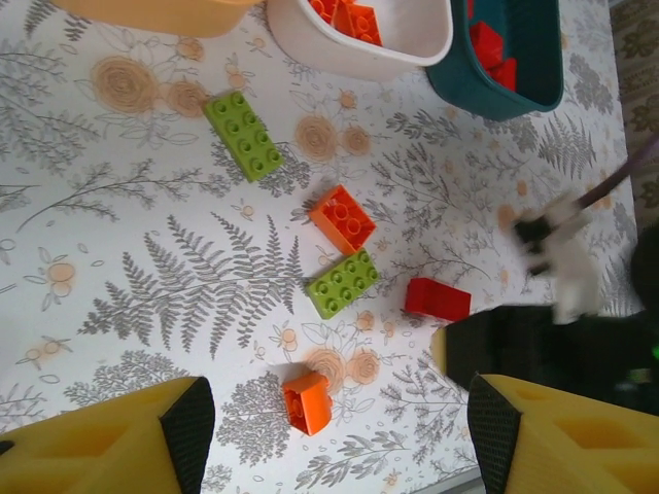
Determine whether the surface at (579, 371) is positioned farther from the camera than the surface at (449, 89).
No
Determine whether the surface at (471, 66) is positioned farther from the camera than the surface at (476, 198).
No
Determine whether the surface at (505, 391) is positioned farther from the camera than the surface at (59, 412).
No
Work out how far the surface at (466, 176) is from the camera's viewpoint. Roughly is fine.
44 cm
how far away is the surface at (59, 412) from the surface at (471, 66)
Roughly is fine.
41 cm
